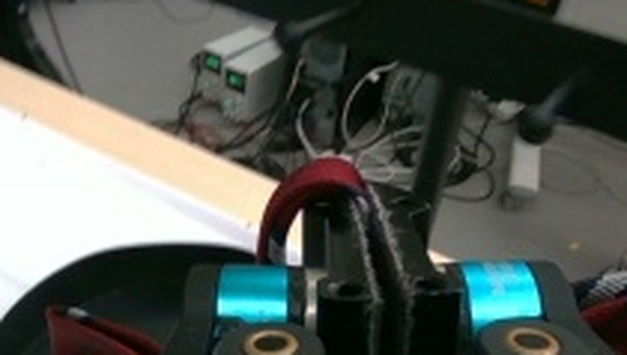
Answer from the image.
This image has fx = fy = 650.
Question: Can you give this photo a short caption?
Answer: A robot gripper holds a looped red fabric strip beside a table, with tangled cables and lit boxes on the floor behind.

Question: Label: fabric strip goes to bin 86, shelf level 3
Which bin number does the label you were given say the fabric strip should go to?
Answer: Bin 86

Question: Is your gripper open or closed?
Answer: Closed, on the fabric

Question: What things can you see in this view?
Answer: I can see a black gripper with shiny blue parts, red and dark fabric, a table edge, a black bar, tangled cables and two pale boxes with green displays.

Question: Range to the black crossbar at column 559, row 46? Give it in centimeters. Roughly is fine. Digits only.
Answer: 17

